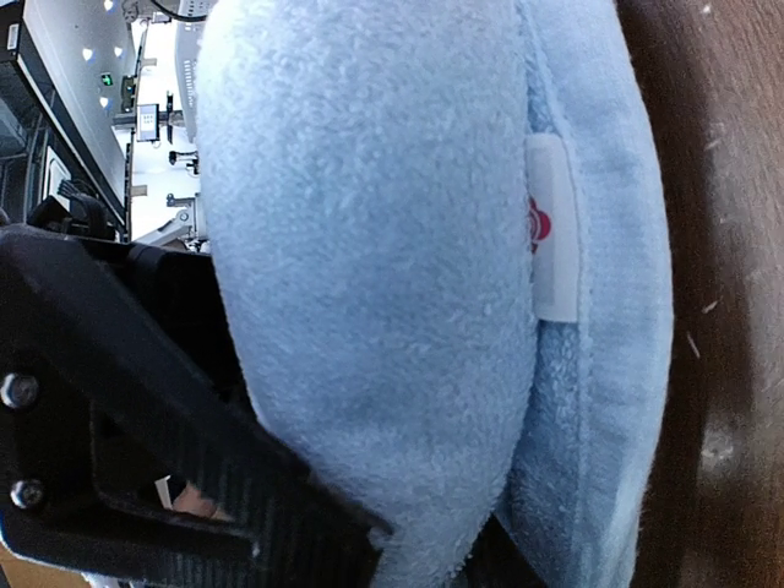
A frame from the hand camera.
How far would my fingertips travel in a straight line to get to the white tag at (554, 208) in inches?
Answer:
3.1
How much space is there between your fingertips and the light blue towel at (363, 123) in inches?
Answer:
3.4
